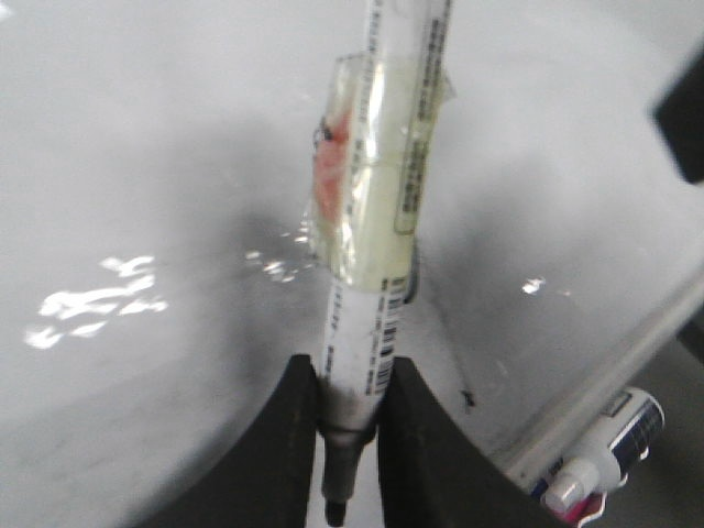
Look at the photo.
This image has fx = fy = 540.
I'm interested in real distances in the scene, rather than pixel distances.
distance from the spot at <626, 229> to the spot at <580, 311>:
7.4 centimetres
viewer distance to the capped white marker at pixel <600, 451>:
39.7 centimetres
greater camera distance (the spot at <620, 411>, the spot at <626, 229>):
The spot at <620, 411>
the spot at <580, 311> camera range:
26.5 centimetres
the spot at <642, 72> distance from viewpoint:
34.0 centimetres
